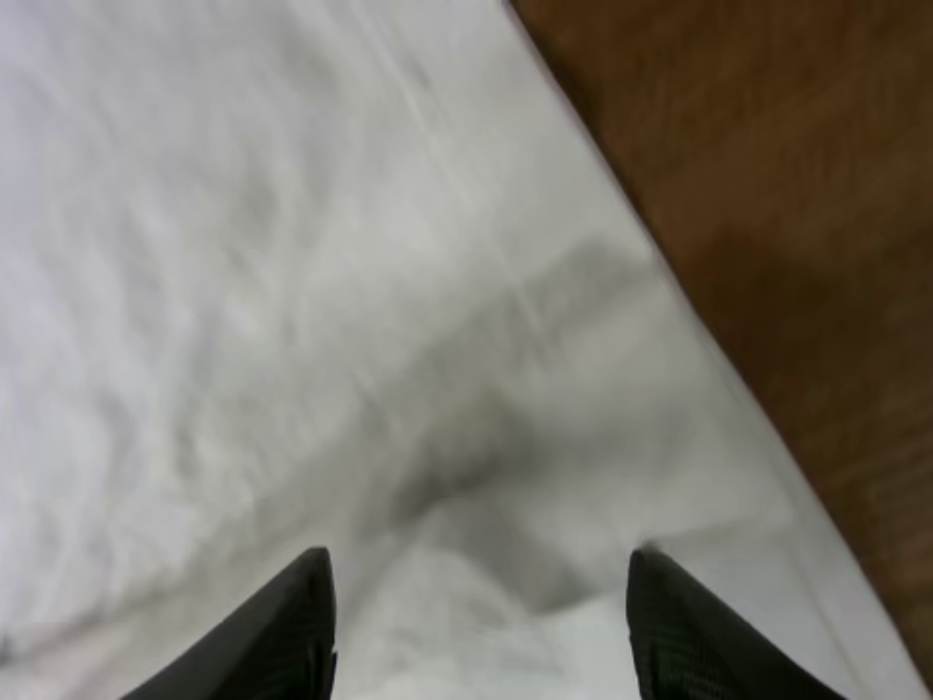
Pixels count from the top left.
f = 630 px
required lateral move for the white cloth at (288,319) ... left
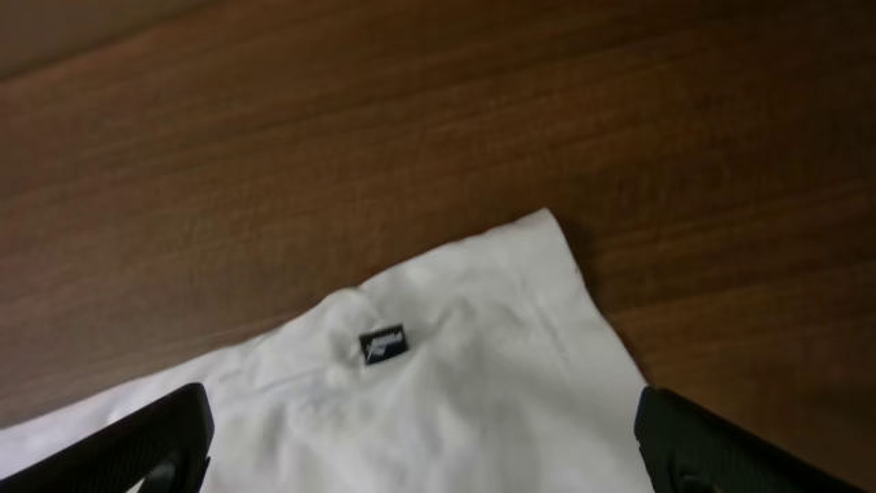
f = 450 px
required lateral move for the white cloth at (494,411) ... right
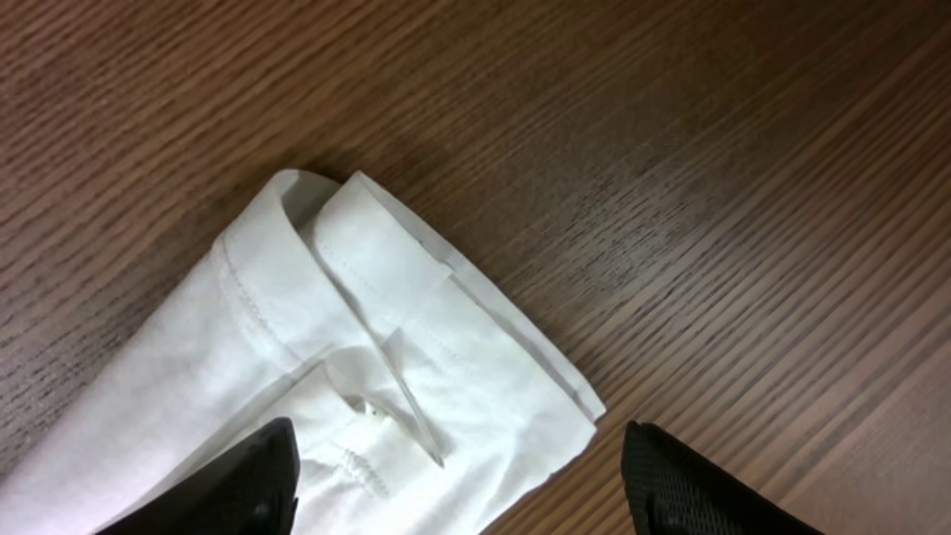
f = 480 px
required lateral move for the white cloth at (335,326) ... left
